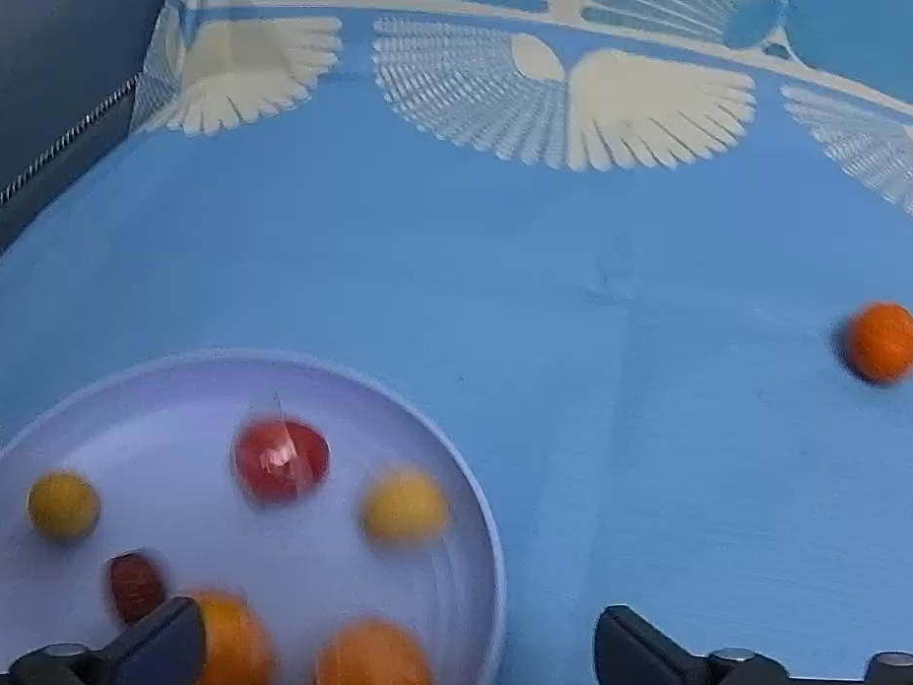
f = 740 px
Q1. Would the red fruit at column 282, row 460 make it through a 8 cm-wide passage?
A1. Yes

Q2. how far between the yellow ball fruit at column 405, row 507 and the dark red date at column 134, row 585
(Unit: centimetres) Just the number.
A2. 9.1

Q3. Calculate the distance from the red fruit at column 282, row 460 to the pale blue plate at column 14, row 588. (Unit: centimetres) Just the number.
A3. 11.2

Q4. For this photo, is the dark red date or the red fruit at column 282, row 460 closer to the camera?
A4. dark red date

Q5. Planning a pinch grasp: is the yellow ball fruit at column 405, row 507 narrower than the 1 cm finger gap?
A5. No

